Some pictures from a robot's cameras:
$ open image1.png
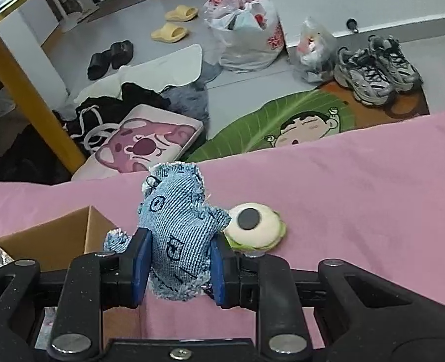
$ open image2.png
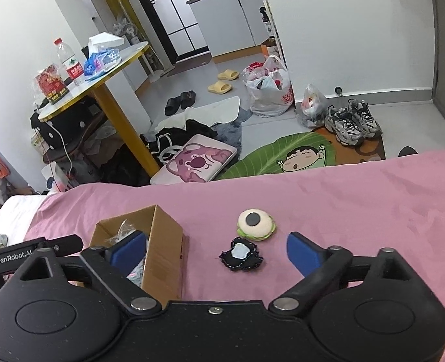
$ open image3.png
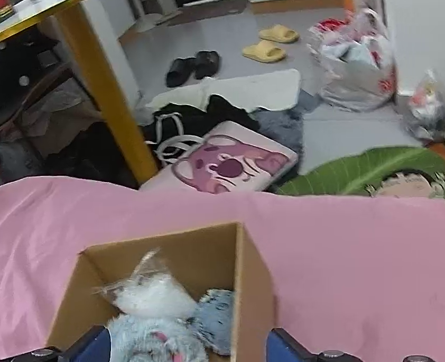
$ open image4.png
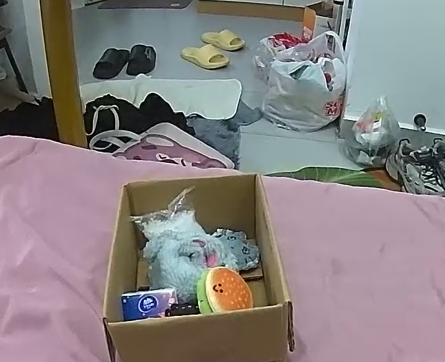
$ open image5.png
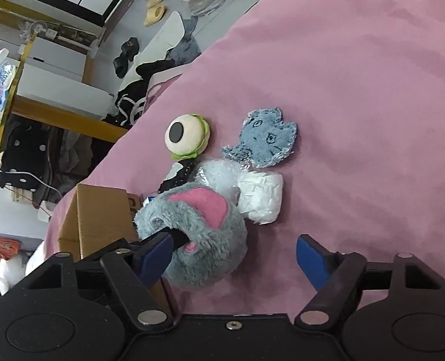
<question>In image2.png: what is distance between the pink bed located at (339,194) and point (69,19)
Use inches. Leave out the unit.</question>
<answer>64.8</answer>
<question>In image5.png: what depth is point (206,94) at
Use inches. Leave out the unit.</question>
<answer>12.2</answer>
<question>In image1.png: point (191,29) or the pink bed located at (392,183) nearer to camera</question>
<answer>pink bed located at (392,183)</answer>
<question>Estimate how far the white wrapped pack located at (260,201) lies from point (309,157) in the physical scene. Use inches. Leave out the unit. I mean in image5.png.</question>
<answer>2.0</answer>
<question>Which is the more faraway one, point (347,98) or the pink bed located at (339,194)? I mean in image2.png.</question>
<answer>point (347,98)</answer>
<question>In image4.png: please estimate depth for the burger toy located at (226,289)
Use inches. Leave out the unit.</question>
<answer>15.8</answer>
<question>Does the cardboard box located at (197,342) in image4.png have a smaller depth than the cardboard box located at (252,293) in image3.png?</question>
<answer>no</answer>
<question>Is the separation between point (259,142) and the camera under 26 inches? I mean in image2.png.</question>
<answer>no</answer>
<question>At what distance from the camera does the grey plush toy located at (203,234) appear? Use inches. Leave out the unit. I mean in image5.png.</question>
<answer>7.1</answer>
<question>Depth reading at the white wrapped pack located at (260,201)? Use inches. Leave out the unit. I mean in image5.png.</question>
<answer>8.0</answer>
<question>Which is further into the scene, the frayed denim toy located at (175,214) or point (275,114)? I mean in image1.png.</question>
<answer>point (275,114)</answer>
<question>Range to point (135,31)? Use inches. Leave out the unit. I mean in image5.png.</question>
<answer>69.2</answer>
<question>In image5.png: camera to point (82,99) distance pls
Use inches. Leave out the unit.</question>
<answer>59.8</answer>
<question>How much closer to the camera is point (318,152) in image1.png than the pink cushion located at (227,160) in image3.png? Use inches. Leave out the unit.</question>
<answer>26.7</answer>
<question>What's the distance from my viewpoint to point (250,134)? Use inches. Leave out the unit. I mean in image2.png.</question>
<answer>51.5</answer>
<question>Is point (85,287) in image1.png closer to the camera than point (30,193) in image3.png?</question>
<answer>yes</answer>
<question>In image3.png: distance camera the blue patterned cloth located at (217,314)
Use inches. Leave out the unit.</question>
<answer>12.1</answer>
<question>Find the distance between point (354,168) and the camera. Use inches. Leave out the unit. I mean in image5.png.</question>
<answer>7.0</answer>
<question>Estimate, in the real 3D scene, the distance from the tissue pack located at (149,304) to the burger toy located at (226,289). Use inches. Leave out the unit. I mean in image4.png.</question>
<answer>2.8</answer>
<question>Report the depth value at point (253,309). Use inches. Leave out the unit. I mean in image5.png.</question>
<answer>8.5</answer>
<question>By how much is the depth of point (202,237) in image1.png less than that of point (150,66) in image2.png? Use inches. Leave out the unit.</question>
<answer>99.2</answer>
